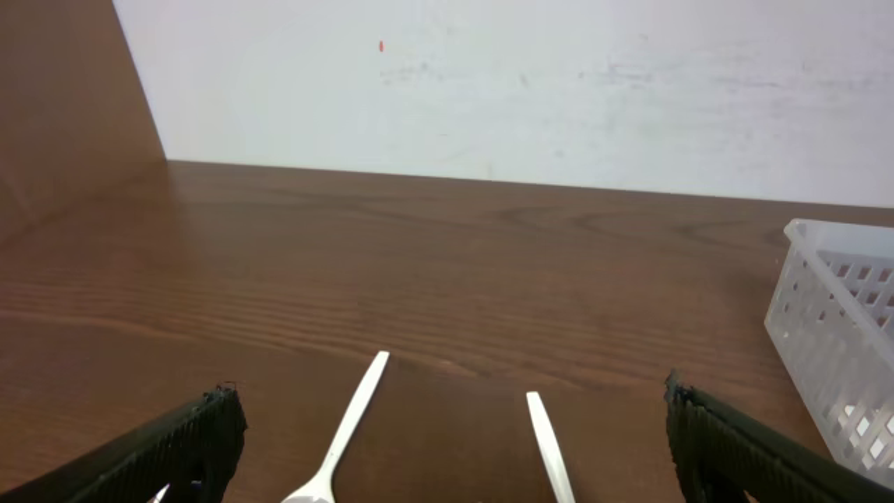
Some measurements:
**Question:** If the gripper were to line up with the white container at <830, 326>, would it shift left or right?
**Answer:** Right, judging by the image.

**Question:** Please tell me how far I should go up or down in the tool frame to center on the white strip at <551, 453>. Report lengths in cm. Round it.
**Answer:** In the end effector's frame, the vertical correction needed to align with the white strip at <551, 453> is 15 cm down.

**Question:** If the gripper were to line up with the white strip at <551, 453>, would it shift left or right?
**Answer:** Right, judging by the image.

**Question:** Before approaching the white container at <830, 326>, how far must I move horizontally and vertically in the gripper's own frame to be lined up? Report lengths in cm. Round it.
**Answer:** Move 23 cm to the right and 9 cm down.

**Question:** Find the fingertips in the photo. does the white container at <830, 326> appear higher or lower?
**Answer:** In the photo, the white container at <830, 326> appears higher than the fingertips.

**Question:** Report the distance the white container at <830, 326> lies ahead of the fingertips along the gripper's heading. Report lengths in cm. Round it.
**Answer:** That'd be 15 cm.

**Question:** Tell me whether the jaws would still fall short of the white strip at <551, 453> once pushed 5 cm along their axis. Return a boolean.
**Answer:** true

